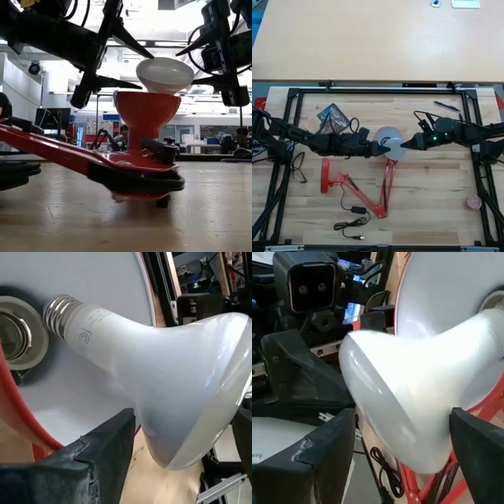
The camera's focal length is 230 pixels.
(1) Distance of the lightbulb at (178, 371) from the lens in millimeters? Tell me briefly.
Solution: The camera is 93 mm from the lightbulb at (178, 371).
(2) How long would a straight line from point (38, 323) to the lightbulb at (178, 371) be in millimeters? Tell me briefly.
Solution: approx 136 mm
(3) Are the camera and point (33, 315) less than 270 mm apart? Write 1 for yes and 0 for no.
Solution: 1
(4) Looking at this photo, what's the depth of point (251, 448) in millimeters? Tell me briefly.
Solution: 79 mm or so.
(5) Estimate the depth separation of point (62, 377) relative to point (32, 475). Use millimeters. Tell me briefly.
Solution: Point (62, 377) sits 156 mm further back.
